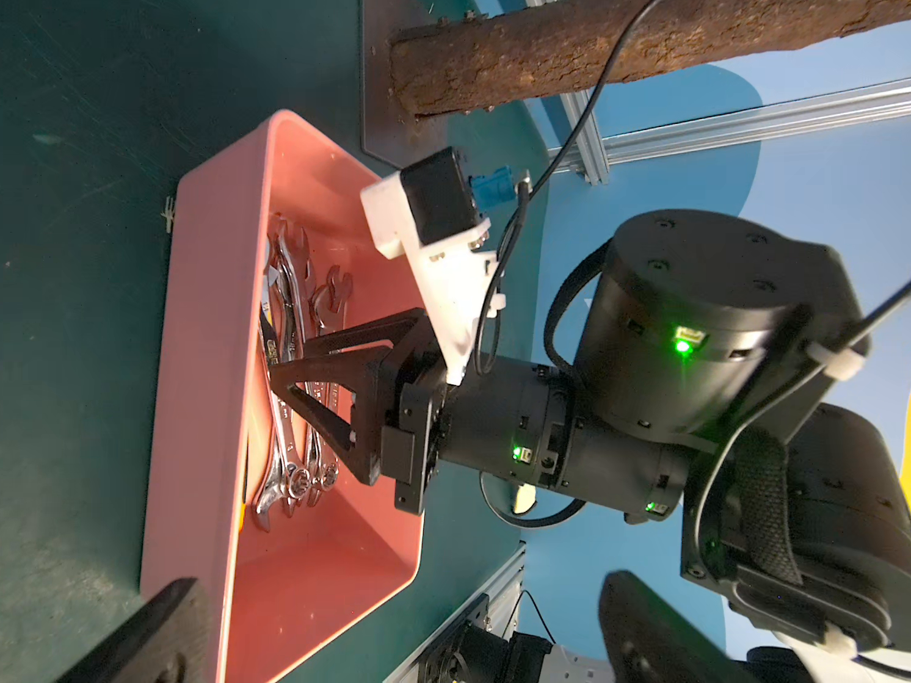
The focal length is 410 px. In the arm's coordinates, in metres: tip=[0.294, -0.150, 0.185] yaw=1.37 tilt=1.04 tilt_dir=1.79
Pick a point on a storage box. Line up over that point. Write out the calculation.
Storage box: at (293, 582)
Spot straight below the gripper: (92, 426)
Error right in the picture ≈ 0.082 m
Error up in the picture ≈ -0.109 m
Picture right, in the arm's axes = (cos(yaw), sin(yaw)) = (cos(1.37), sin(1.37)) = (0.199, 0.980)
Picture up, in the arm's axes = (-sin(yaw), cos(yaw)) = (-0.980, 0.199)
Move = error right × picture right + error up × picture up = 0.082 × (0.199, 0.980) + (-0.109) × (-0.980, 0.199) = (0.123, 0.059) m
Goal = tip + move = (0.294, -0.150) + (0.123, 0.059) = (0.417, -0.091) m
Length of the move = √(0.123² + 0.059²) = 0.136 m
Lined up before the move (within 0.02 m)? 0.136 ≥ 0.02, so no
